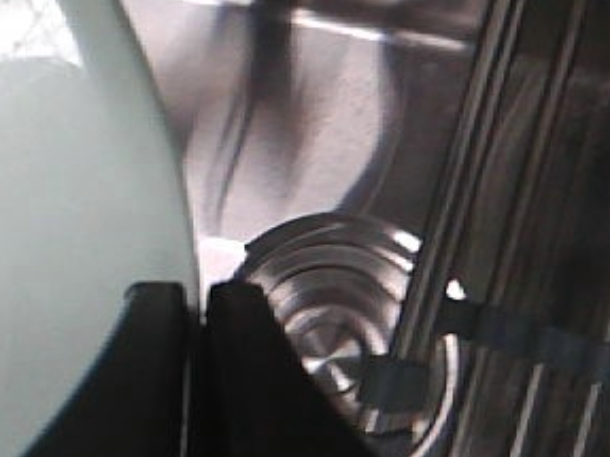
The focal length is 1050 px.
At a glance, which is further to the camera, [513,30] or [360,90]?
[360,90]

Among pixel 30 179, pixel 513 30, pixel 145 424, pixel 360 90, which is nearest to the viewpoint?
pixel 145 424

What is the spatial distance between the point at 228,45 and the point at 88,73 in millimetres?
412

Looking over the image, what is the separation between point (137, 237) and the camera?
0.139 m

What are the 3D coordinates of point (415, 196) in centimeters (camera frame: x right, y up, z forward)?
(5.2, 1.6, 51.3)

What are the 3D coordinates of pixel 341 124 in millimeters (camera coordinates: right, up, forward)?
(18, 52, 525)

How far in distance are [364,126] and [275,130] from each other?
0.149 feet

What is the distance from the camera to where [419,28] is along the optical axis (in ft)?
1.664

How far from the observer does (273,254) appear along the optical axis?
53.1 centimetres

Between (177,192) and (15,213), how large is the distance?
1.30 inches

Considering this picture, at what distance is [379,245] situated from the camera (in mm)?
517

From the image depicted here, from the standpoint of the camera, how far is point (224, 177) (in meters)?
0.538

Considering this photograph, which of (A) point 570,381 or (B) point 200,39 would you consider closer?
(A) point 570,381

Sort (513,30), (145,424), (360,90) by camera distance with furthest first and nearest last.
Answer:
(360,90) → (513,30) → (145,424)

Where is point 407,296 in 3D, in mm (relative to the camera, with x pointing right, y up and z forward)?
(31, -20, 333)

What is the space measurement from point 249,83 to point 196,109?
31mm

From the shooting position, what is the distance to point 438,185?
1.147 ft

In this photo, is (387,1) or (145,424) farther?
(387,1)

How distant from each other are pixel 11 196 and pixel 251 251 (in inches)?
15.28

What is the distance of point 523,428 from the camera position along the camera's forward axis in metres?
0.356

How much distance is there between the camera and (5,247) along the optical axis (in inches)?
5.76

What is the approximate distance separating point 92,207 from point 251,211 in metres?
0.393

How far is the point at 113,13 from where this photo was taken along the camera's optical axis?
0.125 metres
